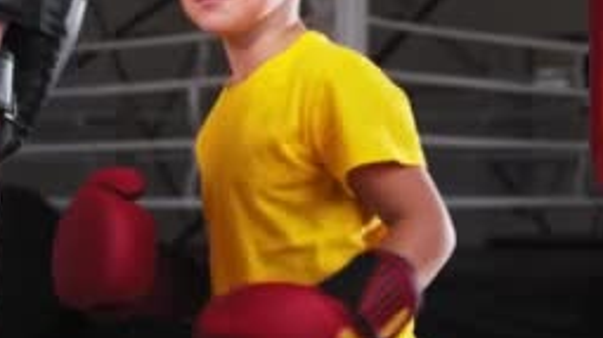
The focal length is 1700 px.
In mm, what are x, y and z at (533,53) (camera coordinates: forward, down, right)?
(8576, -582, 1159)

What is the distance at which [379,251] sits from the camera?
151 centimetres

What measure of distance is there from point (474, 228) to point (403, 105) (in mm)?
7289

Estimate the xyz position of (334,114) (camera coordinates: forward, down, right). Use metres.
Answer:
(1.56, -0.05, 0.03)

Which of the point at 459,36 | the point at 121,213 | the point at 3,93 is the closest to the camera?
the point at 3,93

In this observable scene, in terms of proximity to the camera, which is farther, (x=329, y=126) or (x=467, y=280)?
(x=467, y=280)

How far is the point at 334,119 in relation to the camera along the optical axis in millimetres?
1563

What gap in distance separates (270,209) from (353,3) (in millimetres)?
2751

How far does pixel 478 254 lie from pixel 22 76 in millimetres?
5374

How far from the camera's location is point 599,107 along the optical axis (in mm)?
1715

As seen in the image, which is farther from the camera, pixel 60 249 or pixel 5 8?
pixel 60 249

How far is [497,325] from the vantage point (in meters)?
5.03

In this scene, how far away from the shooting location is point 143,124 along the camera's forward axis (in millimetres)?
6072

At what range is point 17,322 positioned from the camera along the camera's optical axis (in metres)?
4.74

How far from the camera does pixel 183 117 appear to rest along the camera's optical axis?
688cm

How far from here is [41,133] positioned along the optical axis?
7143 millimetres

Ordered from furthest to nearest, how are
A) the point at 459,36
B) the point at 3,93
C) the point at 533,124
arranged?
the point at 533,124
the point at 459,36
the point at 3,93

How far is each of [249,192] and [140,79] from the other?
737 centimetres

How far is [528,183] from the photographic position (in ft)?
26.3

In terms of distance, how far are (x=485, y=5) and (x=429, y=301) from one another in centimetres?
464

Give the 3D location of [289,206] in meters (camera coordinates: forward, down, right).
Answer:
(1.58, 0.04, -0.01)

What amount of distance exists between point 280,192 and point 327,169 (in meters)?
0.05

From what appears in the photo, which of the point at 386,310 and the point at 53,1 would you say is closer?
the point at 53,1
